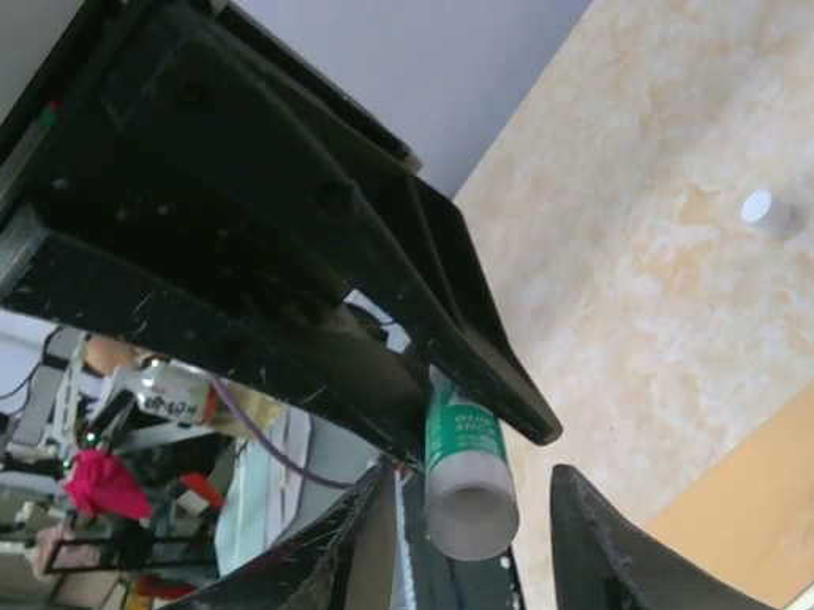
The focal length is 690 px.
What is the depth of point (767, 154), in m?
0.411
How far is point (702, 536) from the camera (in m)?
0.361
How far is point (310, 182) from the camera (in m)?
0.139
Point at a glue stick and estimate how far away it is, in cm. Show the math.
Location: (471, 512)
Opposite edges: (427, 464), (508, 464)
Span in the image = 508 - 427 = 81 px
Physical span: about 1.7 cm
Distance = focal length * physical span / span in the image = 690 * 1.7 / 81 = 14.5 cm
